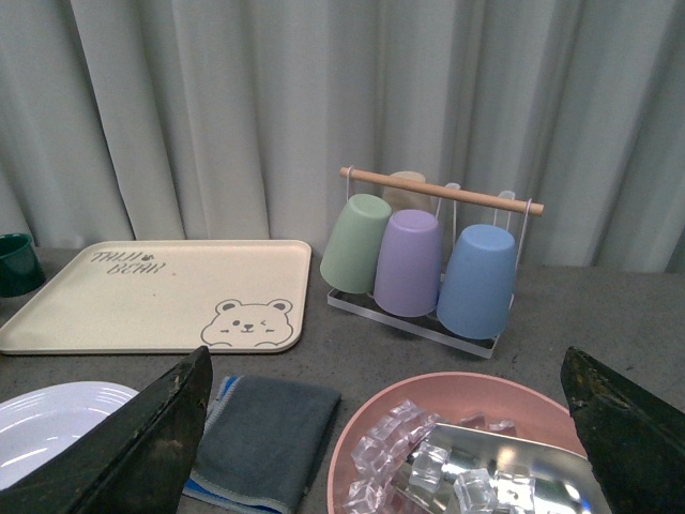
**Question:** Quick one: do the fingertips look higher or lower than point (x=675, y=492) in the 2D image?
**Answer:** higher

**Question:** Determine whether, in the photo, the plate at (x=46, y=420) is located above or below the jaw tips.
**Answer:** below

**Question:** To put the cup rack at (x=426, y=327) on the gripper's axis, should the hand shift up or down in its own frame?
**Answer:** down

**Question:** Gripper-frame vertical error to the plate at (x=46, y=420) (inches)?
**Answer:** down 10.2 in

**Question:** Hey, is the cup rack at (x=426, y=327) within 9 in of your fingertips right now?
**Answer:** no

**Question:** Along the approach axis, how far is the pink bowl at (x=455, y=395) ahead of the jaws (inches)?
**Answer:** 6.7 in

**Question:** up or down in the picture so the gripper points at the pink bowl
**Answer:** down

